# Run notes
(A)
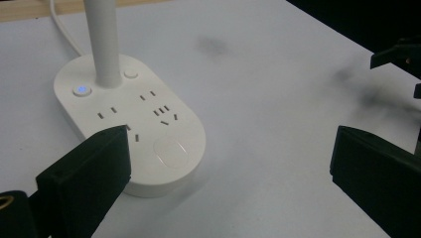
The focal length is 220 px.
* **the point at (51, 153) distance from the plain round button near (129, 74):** 0.10 m
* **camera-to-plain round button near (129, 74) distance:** 0.23 m
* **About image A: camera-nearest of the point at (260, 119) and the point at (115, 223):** the point at (115, 223)
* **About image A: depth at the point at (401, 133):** 0.36 m
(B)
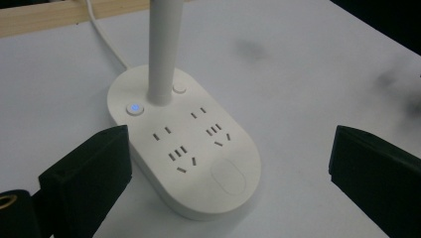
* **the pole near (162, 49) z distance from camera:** 0.16 m
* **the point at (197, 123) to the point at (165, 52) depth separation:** 0.05 m
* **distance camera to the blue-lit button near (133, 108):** 0.20 m
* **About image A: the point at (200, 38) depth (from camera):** 0.38 m
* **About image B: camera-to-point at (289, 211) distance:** 0.22 m
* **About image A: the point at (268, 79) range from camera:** 0.35 m
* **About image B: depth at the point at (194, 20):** 0.37 m
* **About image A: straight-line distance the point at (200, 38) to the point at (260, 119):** 0.19 m
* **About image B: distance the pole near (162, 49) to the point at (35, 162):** 0.15 m
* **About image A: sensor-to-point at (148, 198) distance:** 0.19 m
